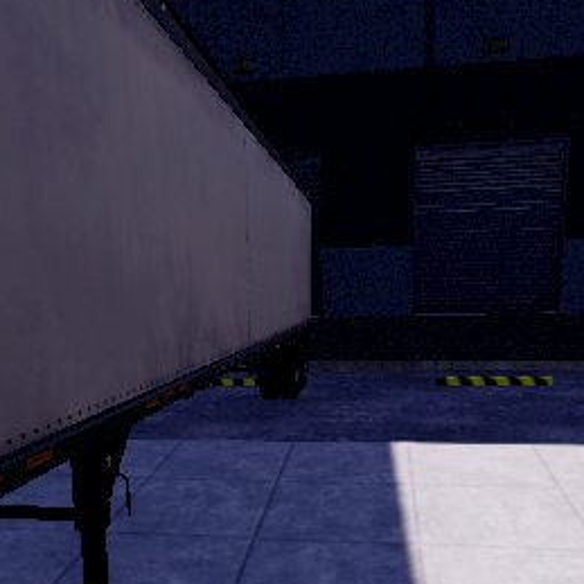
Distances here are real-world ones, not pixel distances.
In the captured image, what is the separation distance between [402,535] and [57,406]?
3087mm

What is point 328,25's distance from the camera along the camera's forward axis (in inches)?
618

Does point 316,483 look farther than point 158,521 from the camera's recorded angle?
Yes

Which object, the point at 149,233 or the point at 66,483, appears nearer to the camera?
the point at 149,233

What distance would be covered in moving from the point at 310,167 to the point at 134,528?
11.7 metres

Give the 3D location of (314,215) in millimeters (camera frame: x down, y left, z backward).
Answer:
(-1547, -431, -16292)

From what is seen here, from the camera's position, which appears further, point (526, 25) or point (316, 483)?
point (526, 25)

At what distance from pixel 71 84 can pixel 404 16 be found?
42.6 feet

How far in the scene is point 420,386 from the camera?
1451cm

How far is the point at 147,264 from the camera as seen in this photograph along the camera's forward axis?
4791mm

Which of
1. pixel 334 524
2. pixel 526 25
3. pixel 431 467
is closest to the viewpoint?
pixel 334 524

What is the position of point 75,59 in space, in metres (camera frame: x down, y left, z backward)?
(-1.14, 1.11, -3.79)

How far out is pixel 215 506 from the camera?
235 inches

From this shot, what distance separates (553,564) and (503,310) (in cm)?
1157

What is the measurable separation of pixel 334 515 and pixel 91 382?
110 inches

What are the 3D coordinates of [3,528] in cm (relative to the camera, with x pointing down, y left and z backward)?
(195, 237, -555)

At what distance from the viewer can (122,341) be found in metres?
4.26

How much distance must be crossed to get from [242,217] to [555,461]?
412 centimetres

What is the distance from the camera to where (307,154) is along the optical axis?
52.2ft

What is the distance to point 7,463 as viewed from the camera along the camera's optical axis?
2.81 meters

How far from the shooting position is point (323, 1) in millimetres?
15676

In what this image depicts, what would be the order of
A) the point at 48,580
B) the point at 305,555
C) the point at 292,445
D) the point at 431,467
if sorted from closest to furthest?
the point at 48,580 < the point at 305,555 < the point at 431,467 < the point at 292,445

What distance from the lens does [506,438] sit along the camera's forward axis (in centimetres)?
992
